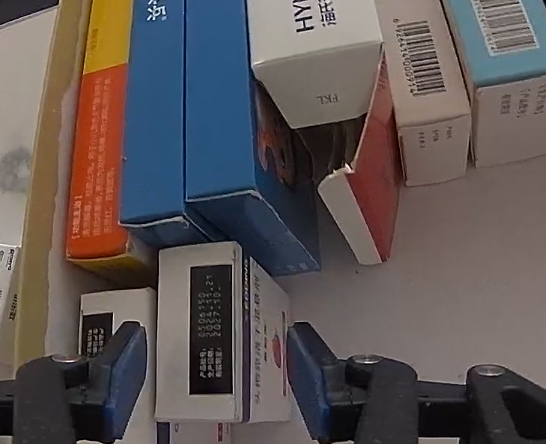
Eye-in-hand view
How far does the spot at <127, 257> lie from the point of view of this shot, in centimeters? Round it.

I'd estimate 18cm.

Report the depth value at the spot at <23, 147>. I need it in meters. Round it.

The camera is 0.34m from the spot at <23, 147>.

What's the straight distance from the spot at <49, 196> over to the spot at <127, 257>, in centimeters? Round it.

Somewhere around 4cm.

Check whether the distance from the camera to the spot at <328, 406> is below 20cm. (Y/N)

Y

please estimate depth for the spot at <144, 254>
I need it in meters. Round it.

It's 0.18m away.

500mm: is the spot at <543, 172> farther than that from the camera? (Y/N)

N

